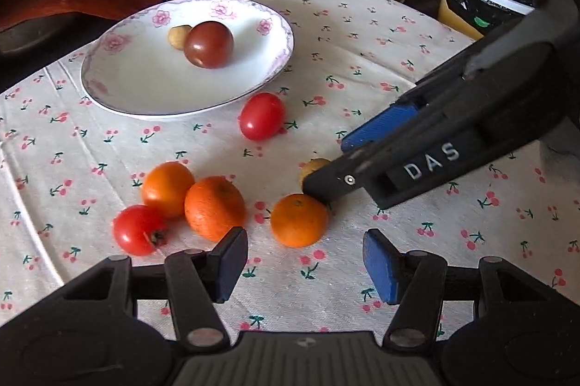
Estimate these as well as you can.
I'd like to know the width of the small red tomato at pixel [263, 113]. approx. 2.8 cm
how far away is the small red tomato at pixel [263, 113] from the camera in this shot approx. 22.1 cm
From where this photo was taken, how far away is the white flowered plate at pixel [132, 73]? approx. 26.0 cm
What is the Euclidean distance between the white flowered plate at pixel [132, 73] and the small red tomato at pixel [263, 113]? approx. 13.2 cm
